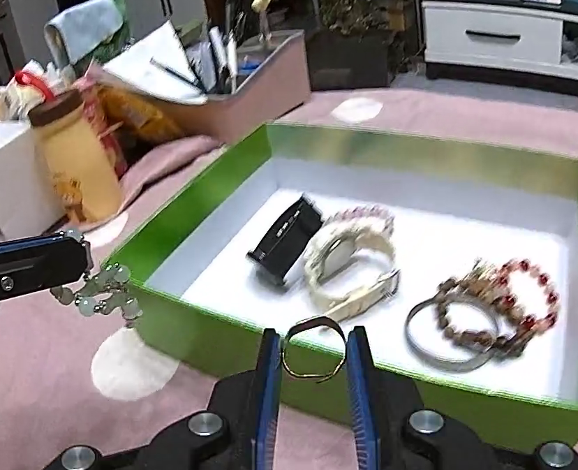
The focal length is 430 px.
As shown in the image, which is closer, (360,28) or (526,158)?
(526,158)

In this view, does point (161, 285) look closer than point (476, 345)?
No

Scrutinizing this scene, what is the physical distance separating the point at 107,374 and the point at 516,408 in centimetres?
25.8

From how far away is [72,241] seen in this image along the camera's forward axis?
16.2cm

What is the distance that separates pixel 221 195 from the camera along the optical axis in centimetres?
34.6

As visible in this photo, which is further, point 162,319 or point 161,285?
point 161,285

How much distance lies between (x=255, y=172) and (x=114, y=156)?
235 mm

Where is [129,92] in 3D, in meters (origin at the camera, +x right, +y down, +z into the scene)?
(-0.196, -0.171, 0.478)

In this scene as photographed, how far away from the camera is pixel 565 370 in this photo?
0.203 metres

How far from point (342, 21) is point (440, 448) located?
2119 mm

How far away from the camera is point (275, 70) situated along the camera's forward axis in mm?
532

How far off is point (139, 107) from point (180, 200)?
24.4 cm

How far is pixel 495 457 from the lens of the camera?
0.229 ft

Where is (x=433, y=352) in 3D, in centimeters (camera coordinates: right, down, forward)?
(8.7, 7.2, 24.5)

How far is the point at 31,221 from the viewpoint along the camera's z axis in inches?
17.21

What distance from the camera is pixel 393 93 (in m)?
0.553

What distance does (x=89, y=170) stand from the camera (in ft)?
1.354
